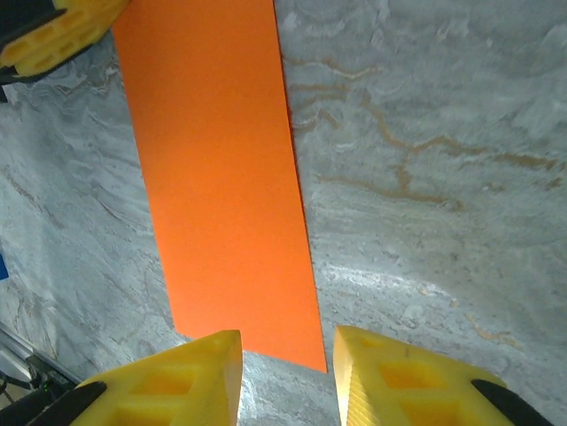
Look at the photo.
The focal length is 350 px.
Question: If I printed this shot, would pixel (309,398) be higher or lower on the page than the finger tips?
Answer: lower

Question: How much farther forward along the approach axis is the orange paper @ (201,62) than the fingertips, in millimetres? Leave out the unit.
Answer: 85

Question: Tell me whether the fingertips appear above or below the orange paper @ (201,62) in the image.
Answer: below

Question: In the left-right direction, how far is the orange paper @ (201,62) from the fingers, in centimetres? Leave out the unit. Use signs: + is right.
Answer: -3.5

